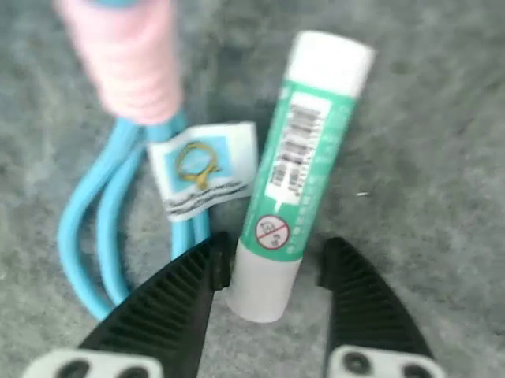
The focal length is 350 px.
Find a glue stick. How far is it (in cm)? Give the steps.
Pixel: (296, 174)
Edges: (239, 316), (339, 35)
Span in the image = √((339 - 239)² + (316 - 35)²) = 298 px
Real span ≈ 8.6 cm
Depth = focal length · real span / span in the image = 350 · 8.6 / 298 = 10.1 cm
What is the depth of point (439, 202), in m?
0.114
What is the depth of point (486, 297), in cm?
12.5
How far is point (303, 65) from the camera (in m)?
0.087
